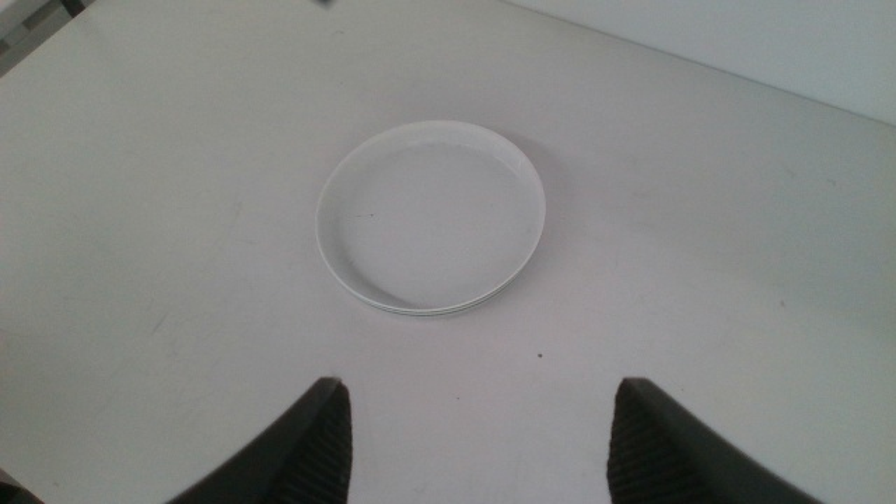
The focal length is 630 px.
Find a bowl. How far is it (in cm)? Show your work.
Position in the image: (430, 214)
Edge pixels: (317, 218), (543, 218)
Apparent size = 543 − 317 = 226 px
Physical size ≈ 18.7 cm
Distance from the camera = focal length × physical size ÷ apparent size = 630 × 18.7 ÷ 226 = 52.1 cm
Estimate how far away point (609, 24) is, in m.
0.623
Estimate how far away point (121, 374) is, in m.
0.487
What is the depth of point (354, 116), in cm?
59.4
